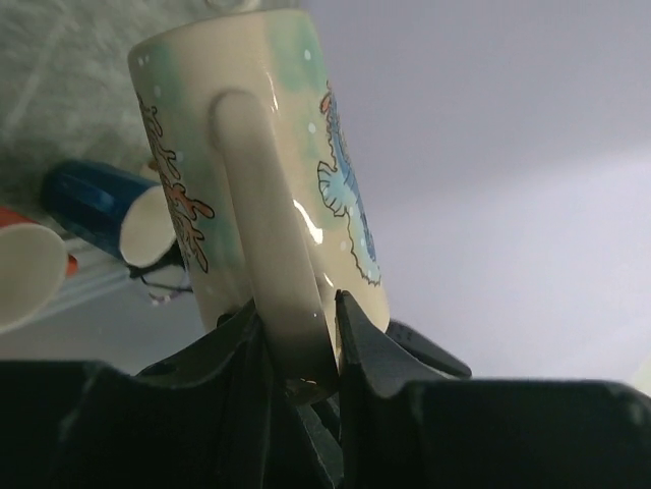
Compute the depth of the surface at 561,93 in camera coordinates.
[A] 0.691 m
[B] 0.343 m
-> A
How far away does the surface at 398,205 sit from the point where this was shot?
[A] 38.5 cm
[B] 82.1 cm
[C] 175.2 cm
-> B
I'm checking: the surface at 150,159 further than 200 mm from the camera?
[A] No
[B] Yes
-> B
